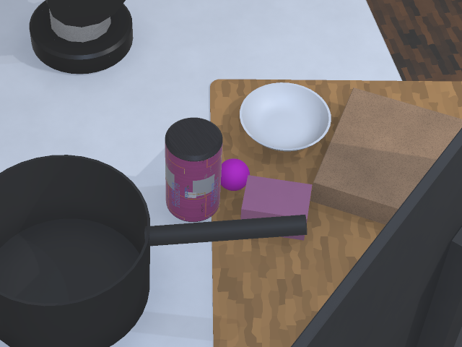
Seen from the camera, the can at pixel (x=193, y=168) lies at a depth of 121 centimetres.
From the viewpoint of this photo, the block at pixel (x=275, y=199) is 127 centimetres away.
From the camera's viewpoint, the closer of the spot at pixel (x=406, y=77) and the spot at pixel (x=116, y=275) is the spot at pixel (x=116, y=275).
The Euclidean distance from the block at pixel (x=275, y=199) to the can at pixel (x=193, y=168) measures 12 centimetres.
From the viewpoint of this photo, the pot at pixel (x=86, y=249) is 126 centimetres away.
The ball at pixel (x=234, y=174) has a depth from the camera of 130 centimetres.
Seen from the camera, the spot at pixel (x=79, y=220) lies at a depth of 129 centimetres.
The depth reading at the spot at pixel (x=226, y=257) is 127 centimetres.
